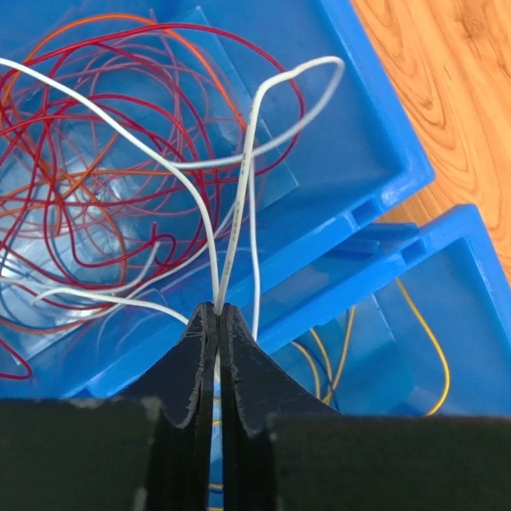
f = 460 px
Right or left: which way to slide the gripper toward the blue bin at x=354, y=169? -> right
How far is it, along the gripper's heading, from the fingertips to the blue bin at x=354, y=169 (inches)? -> 3.9
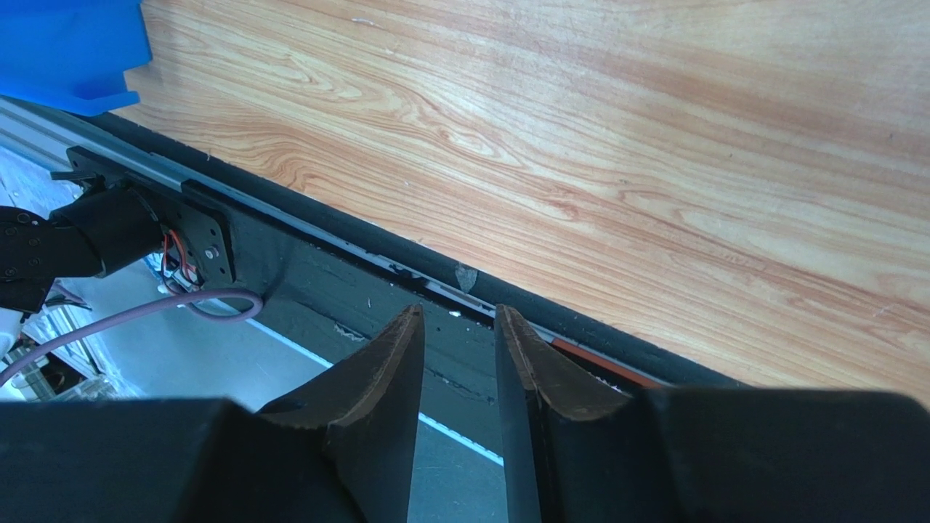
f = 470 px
Right or left: which way to slide the gripper toward the blue bin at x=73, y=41? -> left
How far is it, along the gripper's heading, from the fingertips to the blue bin (inches)? -> 7.4
